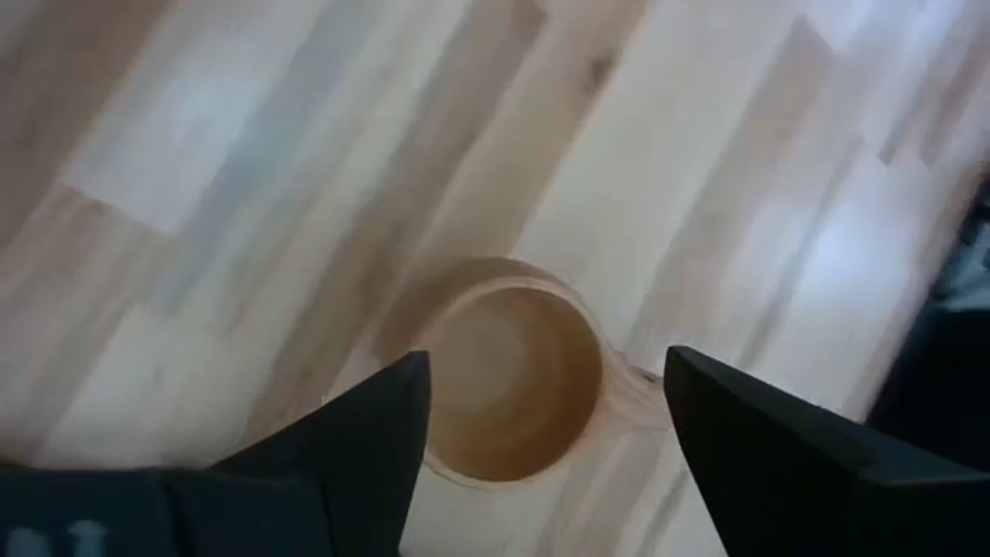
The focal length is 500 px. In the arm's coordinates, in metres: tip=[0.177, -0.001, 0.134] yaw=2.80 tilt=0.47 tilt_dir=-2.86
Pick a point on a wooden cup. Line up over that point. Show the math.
Wooden cup: at (511, 372)
Where the gripper would land: (438, 316)
Gap right in the picture ≈ 0.054 m
Gap up in the picture ≈ -0.041 m
Picture right, in the arm's axes = (cos(yaw), sin(yaw)) = (cos(2.80), sin(2.80)) = (-0.942, 0.335)
Picture up, in the arm's axes = (-sin(yaw), cos(yaw)) = (-0.335, -0.942)
Move = gap right × picture right + gap up × picture up = 0.054 × (-0.942, 0.335) + (-0.041) × (-0.335, -0.942) = (-0.037, 0.057) m
Target = tip + move = (0.177, -0.001) + (-0.037, 0.057) = (0.140, 0.056) m
Distance to move = √((-0.037)² + 0.057²) = 0.068 m
Already lined up (within 0.02 m)? 0.068 ≥ 0.02, so no
